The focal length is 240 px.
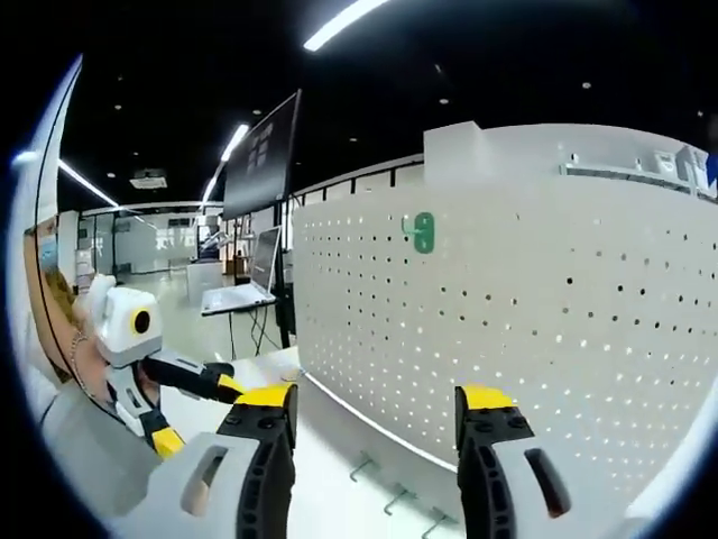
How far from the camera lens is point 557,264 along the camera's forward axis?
0.517ft

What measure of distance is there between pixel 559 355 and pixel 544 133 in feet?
9.502

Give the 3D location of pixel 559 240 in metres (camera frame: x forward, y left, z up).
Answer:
(0.154, -0.159, 0.030)

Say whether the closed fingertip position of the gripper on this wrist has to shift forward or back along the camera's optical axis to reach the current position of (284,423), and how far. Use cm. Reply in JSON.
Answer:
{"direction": "back", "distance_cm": 6.2}

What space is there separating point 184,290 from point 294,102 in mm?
5214

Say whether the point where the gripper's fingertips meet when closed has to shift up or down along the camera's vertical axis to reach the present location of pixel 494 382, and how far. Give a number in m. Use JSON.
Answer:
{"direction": "down", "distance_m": 0.055}

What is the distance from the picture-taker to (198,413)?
0.300 m

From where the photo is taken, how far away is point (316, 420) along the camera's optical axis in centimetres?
35.5

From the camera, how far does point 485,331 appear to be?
0.696 ft

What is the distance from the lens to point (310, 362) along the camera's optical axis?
47.9 centimetres

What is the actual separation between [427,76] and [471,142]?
953 millimetres

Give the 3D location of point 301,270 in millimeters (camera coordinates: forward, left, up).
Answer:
(459, 140, 12)

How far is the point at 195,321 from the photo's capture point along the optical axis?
256.2 centimetres

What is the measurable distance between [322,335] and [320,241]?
17.0 cm

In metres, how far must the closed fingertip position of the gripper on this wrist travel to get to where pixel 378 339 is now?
0.196

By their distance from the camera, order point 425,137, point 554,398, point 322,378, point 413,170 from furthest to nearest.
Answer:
point 413,170
point 425,137
point 322,378
point 554,398

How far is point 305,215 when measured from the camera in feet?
1.415

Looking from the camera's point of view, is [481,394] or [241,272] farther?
[241,272]

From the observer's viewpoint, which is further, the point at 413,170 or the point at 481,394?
the point at 413,170

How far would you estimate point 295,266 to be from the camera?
1.561 ft

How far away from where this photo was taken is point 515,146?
2050 millimetres

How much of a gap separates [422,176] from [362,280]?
140.50 inches

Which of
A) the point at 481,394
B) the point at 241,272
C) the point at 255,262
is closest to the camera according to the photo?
the point at 481,394

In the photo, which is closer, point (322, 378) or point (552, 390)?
point (552, 390)

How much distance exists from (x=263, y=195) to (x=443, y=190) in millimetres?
605

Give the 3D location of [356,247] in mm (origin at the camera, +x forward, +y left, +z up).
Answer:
(335, 22, 40)

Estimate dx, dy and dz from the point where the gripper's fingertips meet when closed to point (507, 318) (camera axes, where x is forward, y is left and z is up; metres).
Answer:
(0.067, -0.116, 0.016)
